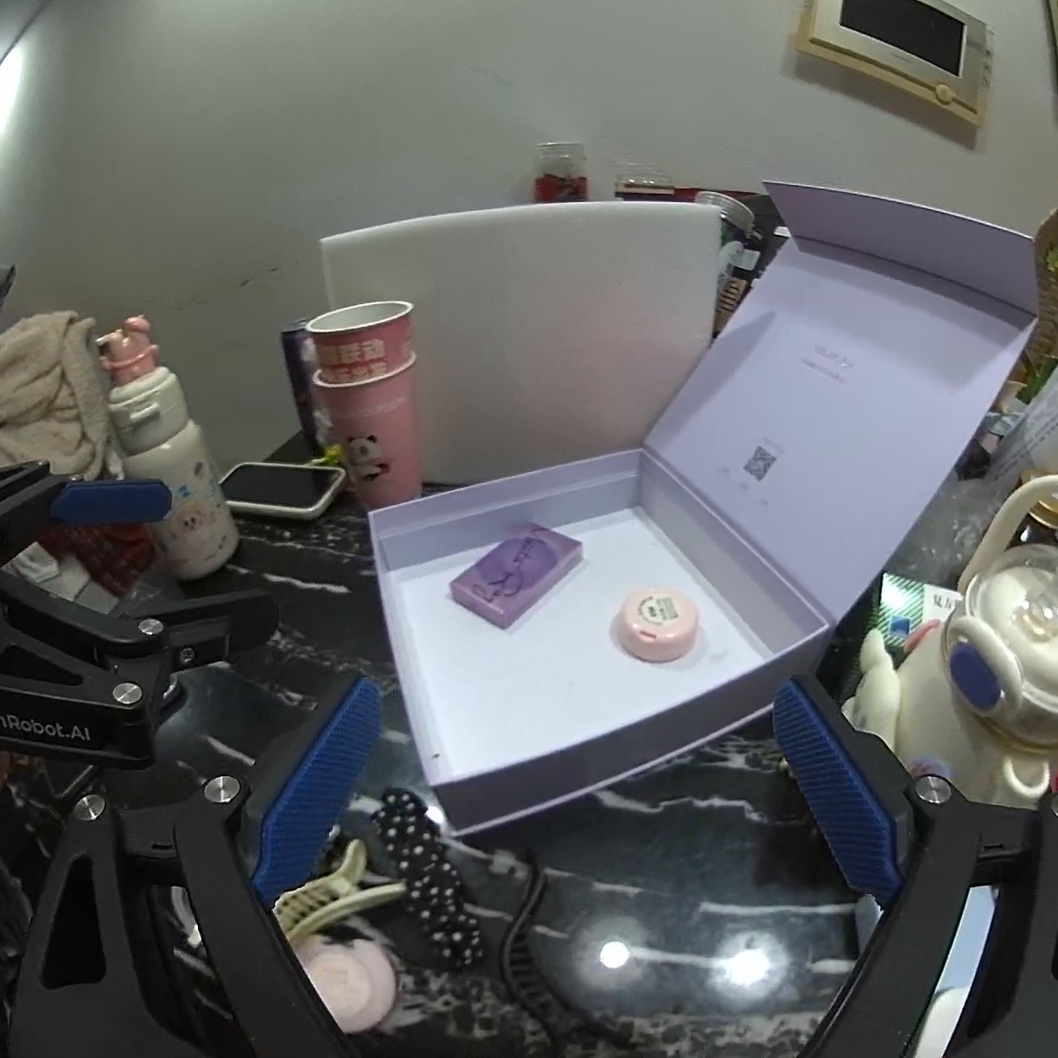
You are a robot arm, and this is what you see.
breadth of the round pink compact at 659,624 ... 53 millimeters.
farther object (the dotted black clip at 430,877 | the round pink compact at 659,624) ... The round pink compact.
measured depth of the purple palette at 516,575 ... 364 millimeters.
